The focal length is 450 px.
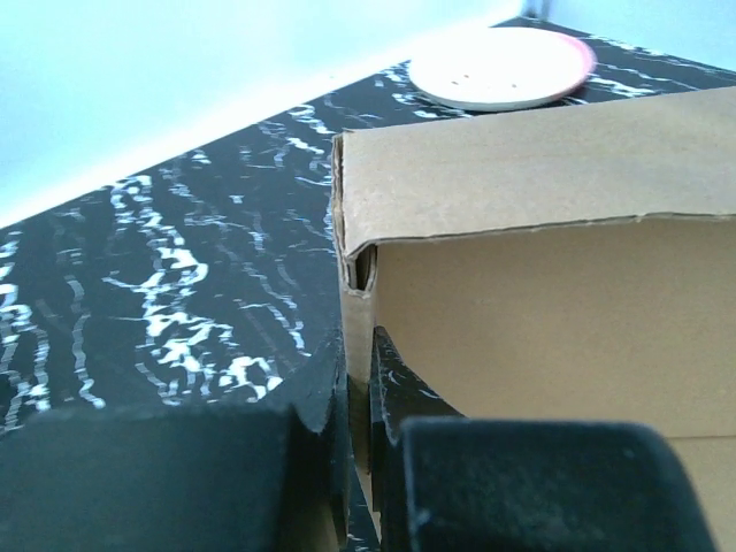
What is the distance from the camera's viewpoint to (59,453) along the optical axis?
32 mm

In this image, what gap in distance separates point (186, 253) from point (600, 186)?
355 millimetres

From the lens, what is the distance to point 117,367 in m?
0.31

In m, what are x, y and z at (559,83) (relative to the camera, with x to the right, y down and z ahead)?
(0.205, -0.213, 0.481)

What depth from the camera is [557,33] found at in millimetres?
557

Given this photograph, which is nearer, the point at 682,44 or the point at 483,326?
the point at 483,326

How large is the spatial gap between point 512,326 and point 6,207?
1.743ft

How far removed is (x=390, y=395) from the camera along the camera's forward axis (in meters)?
0.08

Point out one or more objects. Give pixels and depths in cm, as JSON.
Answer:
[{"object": "paper box", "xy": [541, 311], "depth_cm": 16.8}]

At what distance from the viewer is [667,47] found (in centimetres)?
55.3

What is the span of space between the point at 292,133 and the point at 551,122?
1.372ft

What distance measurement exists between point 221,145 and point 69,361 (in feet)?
0.94

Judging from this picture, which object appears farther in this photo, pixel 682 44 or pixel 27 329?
pixel 682 44

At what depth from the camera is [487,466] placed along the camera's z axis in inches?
1.25

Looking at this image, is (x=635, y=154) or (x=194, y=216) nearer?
(x=635, y=154)

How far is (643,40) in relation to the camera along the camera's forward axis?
1.871 ft

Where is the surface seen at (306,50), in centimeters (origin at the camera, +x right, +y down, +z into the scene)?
(-7.8, -28.6, 55.2)

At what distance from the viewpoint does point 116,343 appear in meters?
0.33
